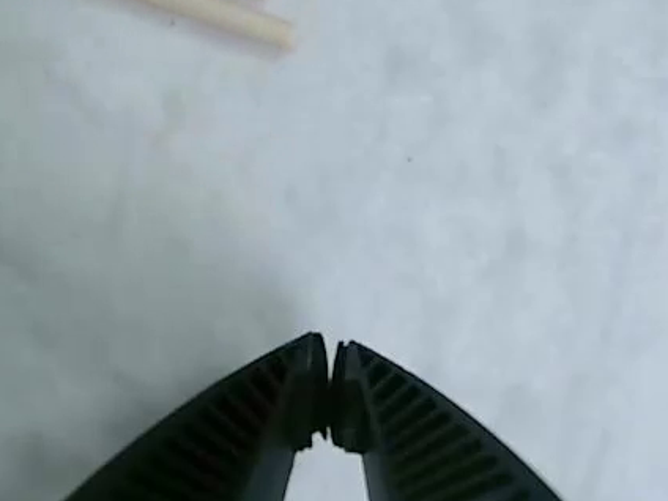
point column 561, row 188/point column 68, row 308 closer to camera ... point column 68, row 308
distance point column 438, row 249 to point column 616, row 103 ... 0.063 meters
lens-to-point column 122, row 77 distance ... 0.160 meters
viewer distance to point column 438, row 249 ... 0.172 meters
